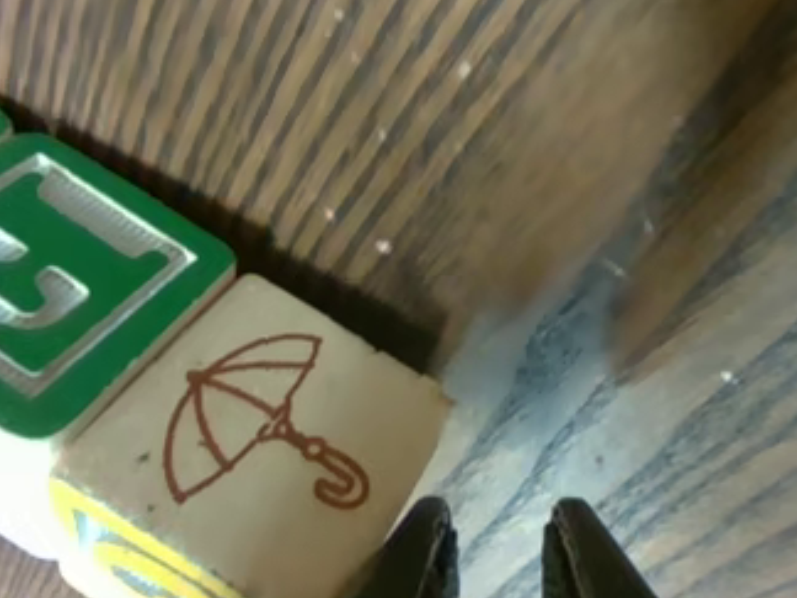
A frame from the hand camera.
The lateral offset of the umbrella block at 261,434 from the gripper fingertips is 25 millimeters to the left.
